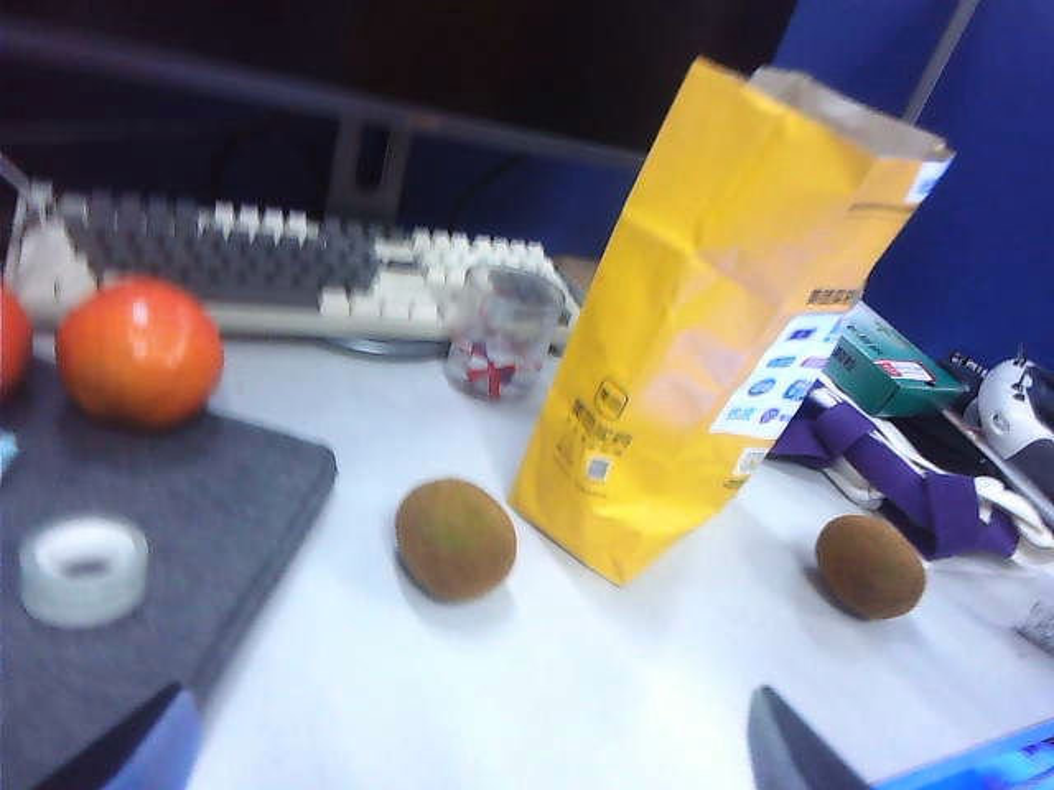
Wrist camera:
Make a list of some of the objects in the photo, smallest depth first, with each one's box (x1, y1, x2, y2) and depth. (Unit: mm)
- white tape roll: [20, 515, 148, 629], 311 mm
- yellow paper bag: [511, 59, 950, 583], 339 mm
- red-orange tomato: [56, 276, 224, 430], 382 mm
- brown kiwi fruit: [395, 479, 517, 601], 384 mm
- red-orange tomato: [0, 288, 31, 402], 385 mm
- dark gray mat: [0, 362, 336, 790], 385 mm
- brown kiwi fruit: [815, 515, 926, 619], 478 mm
- clear glass cup: [445, 265, 565, 400], 556 mm
- computer keyboard: [5, 191, 578, 346], 576 mm
- computer monitor: [0, 0, 794, 207], 600 mm
- green box: [825, 303, 965, 416], 622 mm

